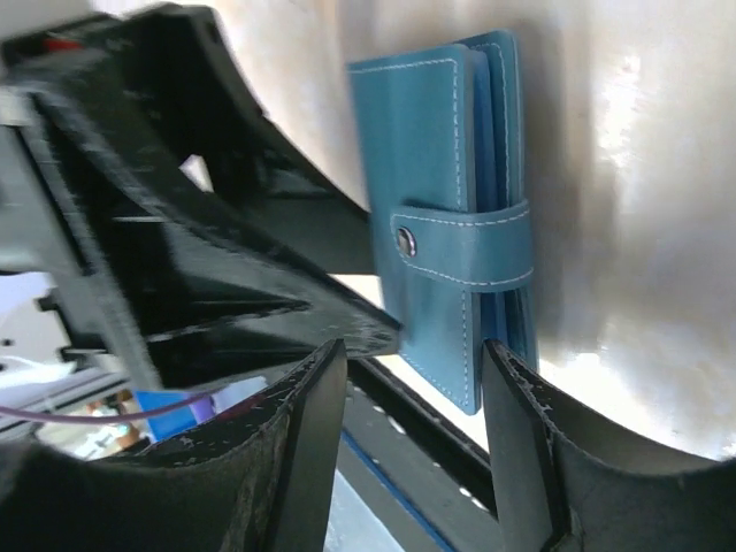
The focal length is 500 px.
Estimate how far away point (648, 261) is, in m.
0.12
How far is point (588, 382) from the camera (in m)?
0.15
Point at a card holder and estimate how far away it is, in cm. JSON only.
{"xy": [438, 94], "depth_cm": 12.5}
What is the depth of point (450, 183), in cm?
13.1
